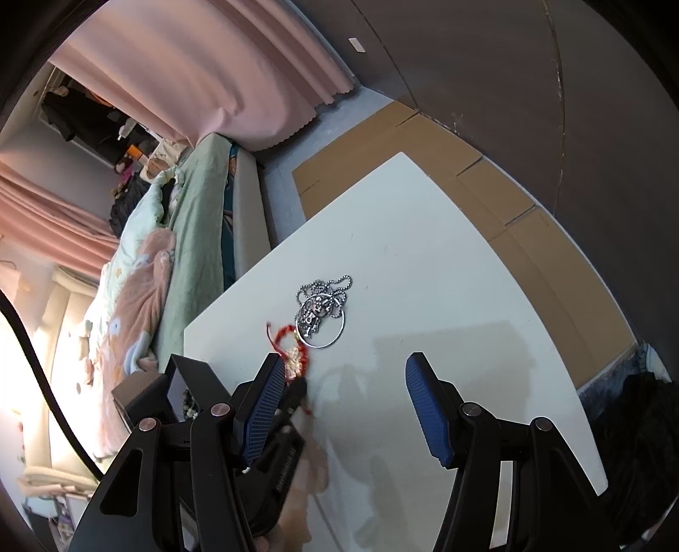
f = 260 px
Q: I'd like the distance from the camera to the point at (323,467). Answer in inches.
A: The point at (323,467) lies at roughly 7.5 in from the camera.
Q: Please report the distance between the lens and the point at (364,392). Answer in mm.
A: The depth of the point at (364,392) is 198 mm.
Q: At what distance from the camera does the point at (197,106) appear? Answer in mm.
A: The z-distance from the camera to the point at (197,106) is 1020 mm.
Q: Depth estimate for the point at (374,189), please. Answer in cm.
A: The point at (374,189) appears at a camera distance of 26.4 cm.
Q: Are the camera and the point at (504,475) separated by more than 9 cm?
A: Yes.
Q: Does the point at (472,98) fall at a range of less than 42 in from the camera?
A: Yes.
